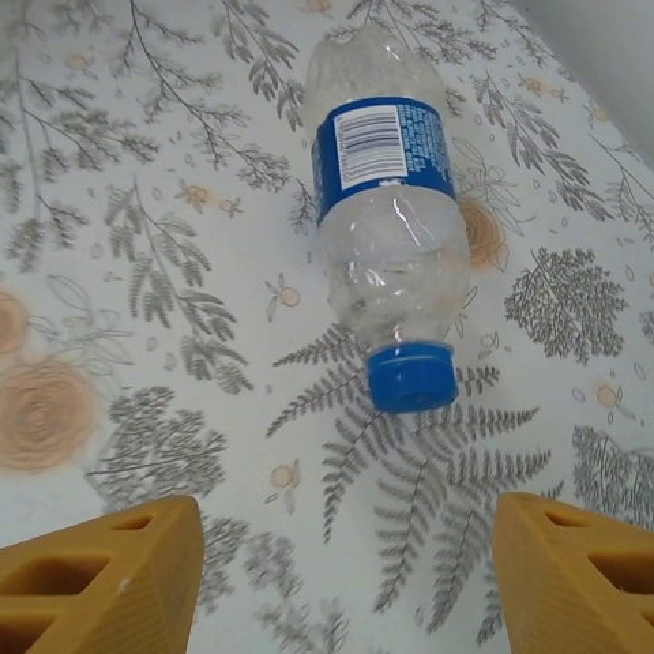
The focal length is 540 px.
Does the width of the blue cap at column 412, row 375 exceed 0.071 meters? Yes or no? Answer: No.
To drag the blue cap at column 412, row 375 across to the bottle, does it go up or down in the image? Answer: Up.
